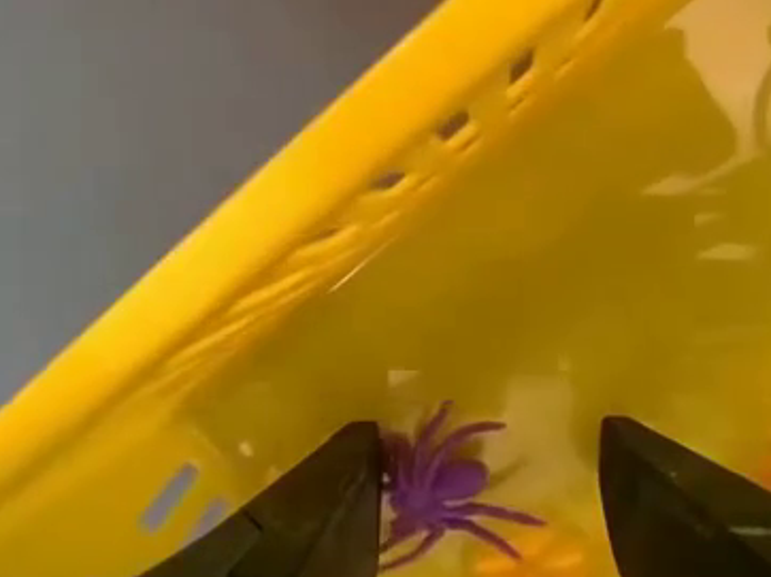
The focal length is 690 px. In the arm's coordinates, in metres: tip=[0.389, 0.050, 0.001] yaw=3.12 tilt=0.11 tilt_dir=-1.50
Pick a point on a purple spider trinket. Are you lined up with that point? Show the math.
Purple spider trinket: pixel (433, 480)
Going straight down, the gripper lands at: (483, 463)
Gap right in the image ≈ -0.007 m
Gap up in the image ≈ -0.003 m
Image right, in the arm's axes = (cos(yaw), sin(yaw)) = (cos(3.12), sin(3.12)) = (-1.000, 0.022)
Image up, in the arm's axes = (-sin(yaw), cos(yaw)) = (-0.022, -1.000)
Move = gap right · image right + gap up · image up = -0.007 · (-1.000, 0.022) + (-0.003) · (-0.022, -1.000) = (0.007, 0.003) m
New position = tip + move = (0.389, 0.050) + (0.007, 0.003) = (0.396, 0.053) m
Distance to move = √(0.007² + 0.003²) = 0.008 m
Lined up (within 0.02 m)? 0.008 < 0.02, so yes
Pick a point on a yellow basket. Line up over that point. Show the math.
Yellow basket: pixel (580, 228)
Going straight down, the gripper lands at: (483, 463)
Gap right in the image ≈ 0.013 m
Gap up in the image ≈ 0.036 m
Image right, in the arm's axes = (cos(yaw), sin(yaw)) = (cos(3.12), sin(3.12)) = (-1.000, 0.022)
Image up, in the arm's axes = (-sin(yaw), cos(yaw)) = (-0.022, -1.000)
Move = gap right · image right + gap up · image up = 0.013 · (-1.000, 0.022) + 0.036 · (-0.022, -1.000) = (-0.014, -0.036) m
New position = tip + move = (0.389, 0.050) + (-0.014, -0.036) = (0.375, 0.014) m
Distance to move = √((-0.014)² + (-0.036)²) = 0.039 m
Lined up before the move (within 0.02 m)? 0.039 ≥ 0.02, so no
